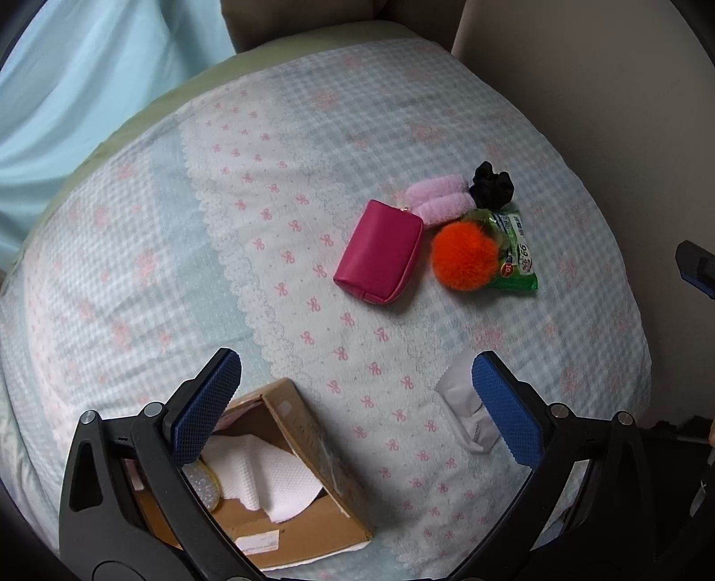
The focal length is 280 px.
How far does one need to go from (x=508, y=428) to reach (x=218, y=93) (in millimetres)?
550

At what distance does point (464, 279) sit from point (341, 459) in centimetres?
23.5

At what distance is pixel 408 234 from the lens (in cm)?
27.9

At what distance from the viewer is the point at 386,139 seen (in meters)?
0.344

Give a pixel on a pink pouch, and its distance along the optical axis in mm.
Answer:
(380,253), 274 mm

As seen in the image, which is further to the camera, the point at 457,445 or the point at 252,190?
the point at 252,190

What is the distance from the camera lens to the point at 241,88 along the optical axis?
0.359 metres

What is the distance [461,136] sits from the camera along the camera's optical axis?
13.78 inches

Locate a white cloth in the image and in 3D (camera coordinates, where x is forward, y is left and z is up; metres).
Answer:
[264, 474], at (0.241, 0.109, -0.231)

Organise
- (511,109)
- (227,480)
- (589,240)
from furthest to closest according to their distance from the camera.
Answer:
(511,109) → (589,240) → (227,480)

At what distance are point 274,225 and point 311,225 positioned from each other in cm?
4.5

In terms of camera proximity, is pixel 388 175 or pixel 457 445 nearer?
pixel 457 445

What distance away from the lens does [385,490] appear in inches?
9.66

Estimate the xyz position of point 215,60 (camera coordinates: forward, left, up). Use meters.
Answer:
(0.513, 0.400, 0.595)

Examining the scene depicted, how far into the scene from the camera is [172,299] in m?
0.288

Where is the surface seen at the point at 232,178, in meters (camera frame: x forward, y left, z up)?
(0.324, 0.168, 0.127)

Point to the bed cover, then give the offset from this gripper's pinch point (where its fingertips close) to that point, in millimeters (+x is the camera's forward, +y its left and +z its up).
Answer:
(179, 268), offset (167, 228, 41)

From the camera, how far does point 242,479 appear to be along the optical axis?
234mm

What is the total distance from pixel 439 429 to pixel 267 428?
0.629ft

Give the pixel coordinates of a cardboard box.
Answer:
[313,528]

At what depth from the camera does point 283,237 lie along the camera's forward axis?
0.310m
